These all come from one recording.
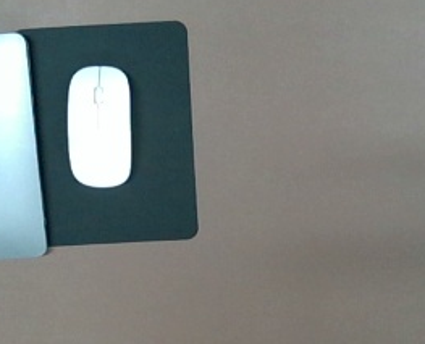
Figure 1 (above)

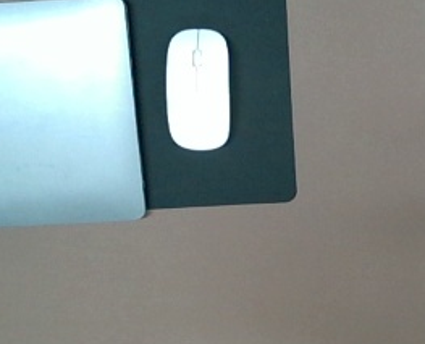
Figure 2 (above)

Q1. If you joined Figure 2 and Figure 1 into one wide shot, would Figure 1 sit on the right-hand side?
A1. Yes.

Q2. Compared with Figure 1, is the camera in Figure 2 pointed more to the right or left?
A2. Left.

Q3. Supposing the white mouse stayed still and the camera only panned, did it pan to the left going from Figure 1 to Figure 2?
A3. Yes.

